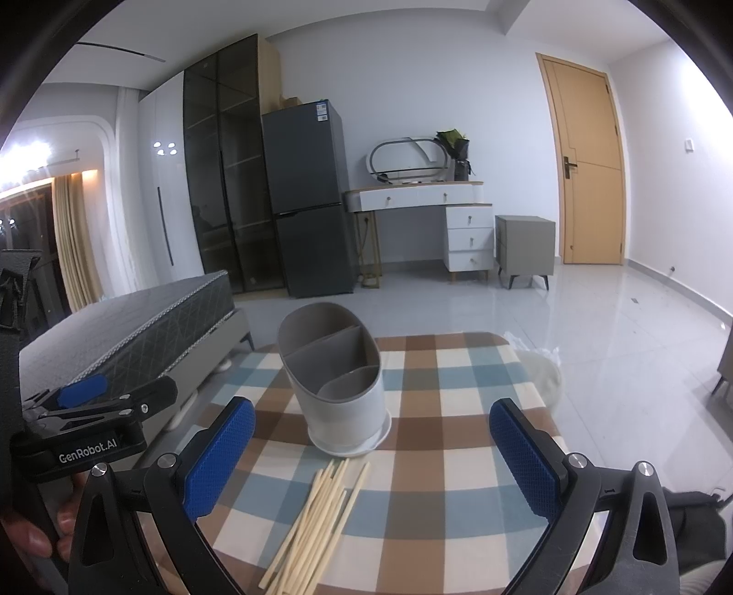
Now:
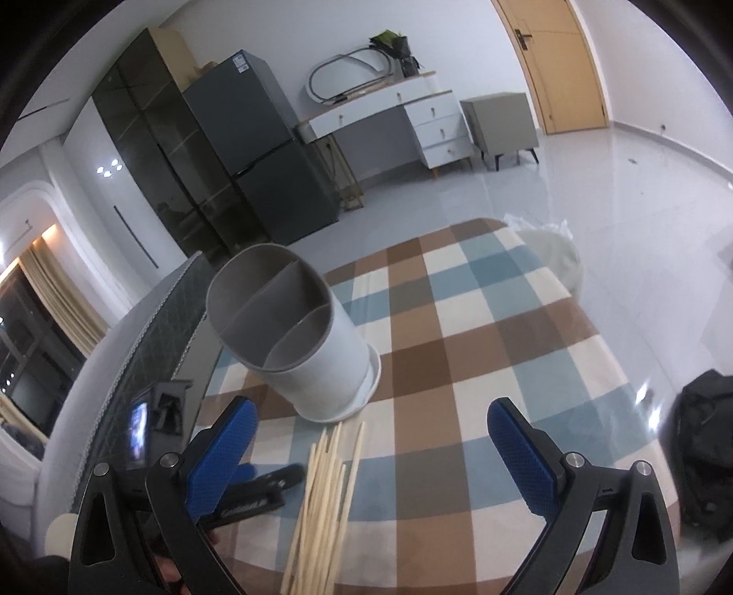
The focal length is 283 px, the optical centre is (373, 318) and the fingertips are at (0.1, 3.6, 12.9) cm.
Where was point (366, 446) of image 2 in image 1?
[367, 481]
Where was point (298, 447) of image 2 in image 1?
[304, 469]
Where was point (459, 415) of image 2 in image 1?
[445, 472]
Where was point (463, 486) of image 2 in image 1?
[441, 521]
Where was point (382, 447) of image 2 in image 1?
[381, 484]
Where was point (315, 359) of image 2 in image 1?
[358, 402]
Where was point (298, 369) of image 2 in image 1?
[343, 405]
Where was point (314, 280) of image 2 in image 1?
[365, 345]
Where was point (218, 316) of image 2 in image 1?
[285, 344]
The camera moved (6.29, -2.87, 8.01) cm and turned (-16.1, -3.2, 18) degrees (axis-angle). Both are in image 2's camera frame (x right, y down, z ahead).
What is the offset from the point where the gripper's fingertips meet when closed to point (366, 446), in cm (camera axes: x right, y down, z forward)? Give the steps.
In image 1: (367, 481)
Lens distortion: too large to triangulate
Depth by eye ≈ 25.3 cm
Right of the camera ≈ -0.7 cm
Down from the camera ≈ 12.4 cm
Offset = (right, down, depth) - fingertips = (-0.7, 12.4, 25.3) - (0.1, 3.6, 12.9) = (-0.8, 8.8, 12.4) cm
Between the fingers? no
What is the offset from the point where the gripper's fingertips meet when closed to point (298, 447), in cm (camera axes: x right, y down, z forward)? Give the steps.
In image 1: (304, 469)
Lens distortion: too large to triangulate
Depth by eye ≈ 28.1 cm
Right of the camera ≈ -8.4 cm
Down from the camera ≈ 14.3 cm
Offset = (right, down, depth) - fingertips = (-8.4, 14.3, 28.1) - (0.1, 3.6, 12.9) = (-8.5, 10.7, 15.2) cm
Between the fingers? no
